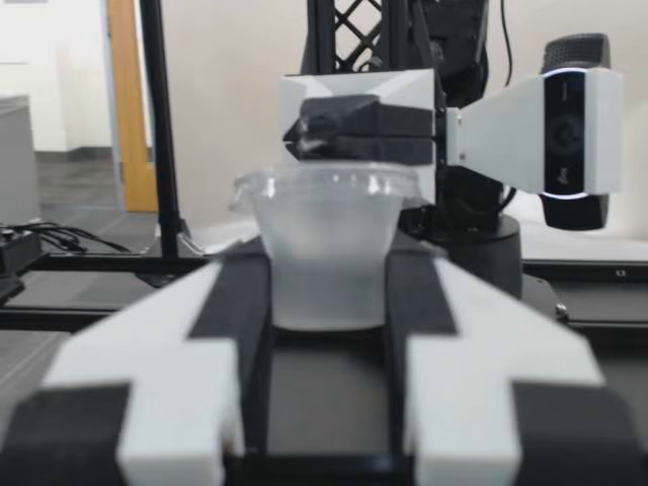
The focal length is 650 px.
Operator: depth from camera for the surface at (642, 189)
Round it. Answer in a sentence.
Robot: Its depth is about 97 cm.
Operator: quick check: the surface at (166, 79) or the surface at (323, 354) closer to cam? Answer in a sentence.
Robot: The surface at (323, 354) is closer.
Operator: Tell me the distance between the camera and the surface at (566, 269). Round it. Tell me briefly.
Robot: Maybe 83 cm.
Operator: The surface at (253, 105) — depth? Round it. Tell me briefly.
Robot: Roughly 93 cm from the viewpoint.
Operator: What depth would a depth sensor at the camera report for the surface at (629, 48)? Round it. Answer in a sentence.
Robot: The surface at (629, 48) sits about 90 cm away.
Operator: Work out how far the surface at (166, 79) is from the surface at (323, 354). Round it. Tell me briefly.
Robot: Just about 48 cm.
